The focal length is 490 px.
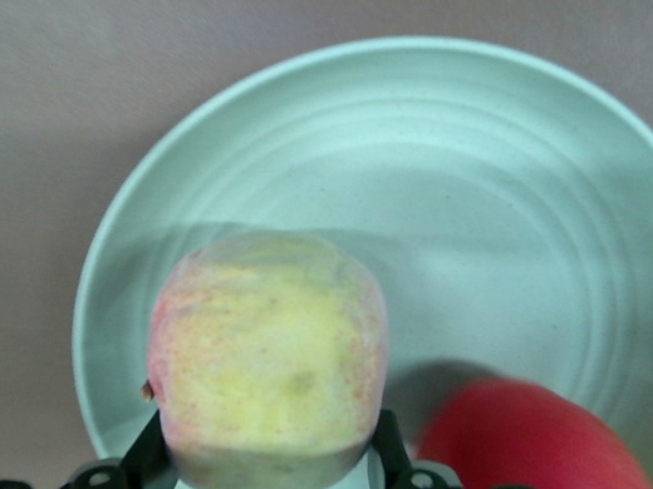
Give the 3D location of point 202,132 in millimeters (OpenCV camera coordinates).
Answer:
(-38, -34, 148)

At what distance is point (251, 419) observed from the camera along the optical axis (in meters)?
0.11

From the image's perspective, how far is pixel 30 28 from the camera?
0.16m

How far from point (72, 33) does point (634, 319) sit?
22.7 cm

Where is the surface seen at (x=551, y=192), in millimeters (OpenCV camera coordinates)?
(80, -18, 175)

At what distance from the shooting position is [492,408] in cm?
15.3

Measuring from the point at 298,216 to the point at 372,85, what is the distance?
51mm

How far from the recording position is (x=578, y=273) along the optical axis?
0.604 ft

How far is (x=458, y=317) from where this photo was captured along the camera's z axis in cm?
18.8

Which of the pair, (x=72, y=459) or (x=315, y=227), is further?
(x=72, y=459)

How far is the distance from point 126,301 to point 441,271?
0.378 feet

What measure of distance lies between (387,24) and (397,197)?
59 millimetres

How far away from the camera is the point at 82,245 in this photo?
0.18 metres

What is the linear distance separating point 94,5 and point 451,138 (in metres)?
0.13

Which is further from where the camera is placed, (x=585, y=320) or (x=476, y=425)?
(x=585, y=320)

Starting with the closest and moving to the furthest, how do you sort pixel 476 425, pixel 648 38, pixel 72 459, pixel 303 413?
pixel 303 413 < pixel 476 425 < pixel 648 38 < pixel 72 459

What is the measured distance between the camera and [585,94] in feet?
0.49

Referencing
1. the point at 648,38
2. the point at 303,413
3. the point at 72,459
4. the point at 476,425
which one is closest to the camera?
the point at 303,413

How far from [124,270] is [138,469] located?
70 mm

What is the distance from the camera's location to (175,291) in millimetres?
121

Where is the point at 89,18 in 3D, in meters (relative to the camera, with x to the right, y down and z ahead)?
(-0.081, -0.077, 0.163)

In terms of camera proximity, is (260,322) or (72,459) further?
(72,459)

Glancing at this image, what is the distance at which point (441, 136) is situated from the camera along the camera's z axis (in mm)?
170
